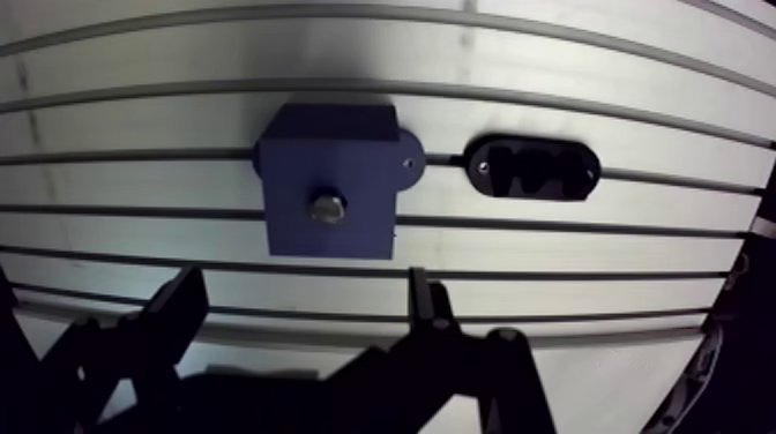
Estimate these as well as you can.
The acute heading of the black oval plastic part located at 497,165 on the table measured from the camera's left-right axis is 2°.
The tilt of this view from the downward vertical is 30°.
